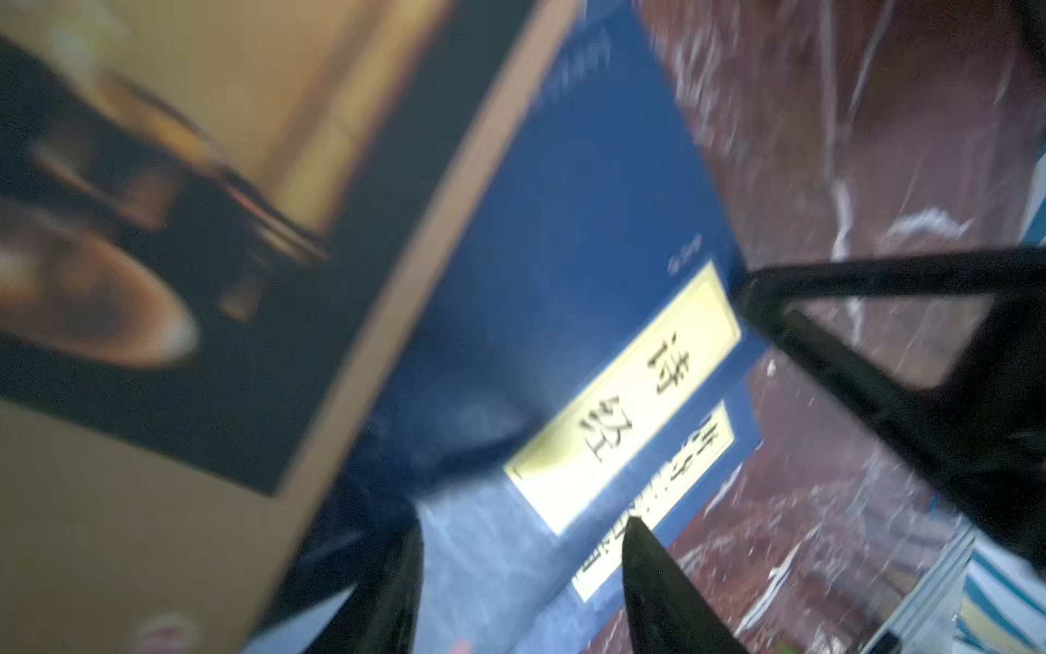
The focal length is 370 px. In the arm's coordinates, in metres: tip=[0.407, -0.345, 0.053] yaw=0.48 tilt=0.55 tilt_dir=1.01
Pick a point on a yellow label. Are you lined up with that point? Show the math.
Yellow label: pixel (561, 471)
Where the gripper would land: (504, 507)
Error right in the image ≈ 0.018 m
Error up in the image ≈ 0.006 m
Image right, in the arm's axes = (cos(yaw), sin(yaw)) = (cos(0.48), sin(0.48)) = (0.887, 0.462)
Image up, in the arm's axes = (-sin(yaw), cos(yaw)) = (-0.462, 0.887)
Move = error right × image right + error up × image up = 0.018 × (0.887, 0.462) + 0.006 × (-0.462, 0.887) = (0.013, 0.014) m
New position = tip + move = (0.407, -0.345) + (0.013, 0.014) = (0.420, -0.331) m
Distance to move = √(0.013² + 0.014²) = 0.019 m
Lined up (within 0.02 m)? 0.019 < 0.02, so yes
